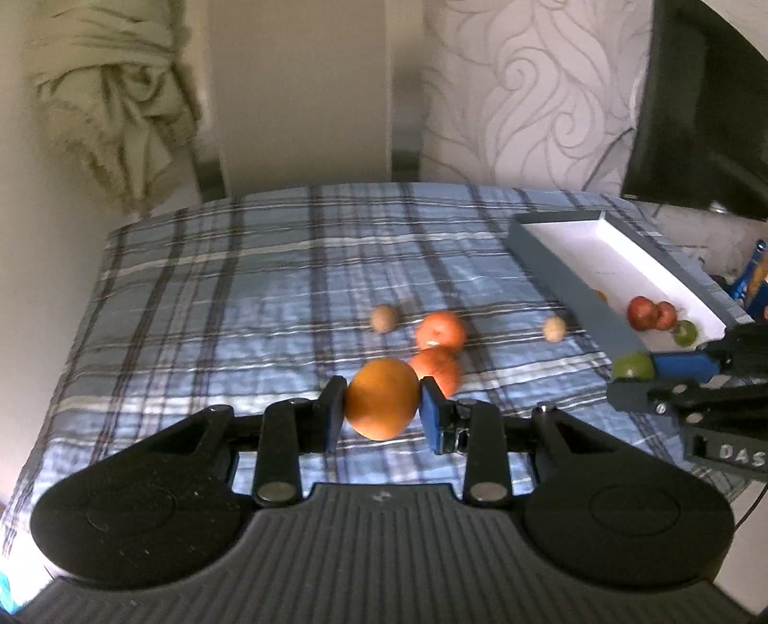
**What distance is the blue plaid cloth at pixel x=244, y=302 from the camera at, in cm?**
34 centimeters

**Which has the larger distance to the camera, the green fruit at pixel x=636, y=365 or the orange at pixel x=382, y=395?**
the green fruit

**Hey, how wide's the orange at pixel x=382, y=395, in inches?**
1 inch

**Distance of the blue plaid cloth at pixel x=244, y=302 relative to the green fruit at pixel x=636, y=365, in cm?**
34 centimeters

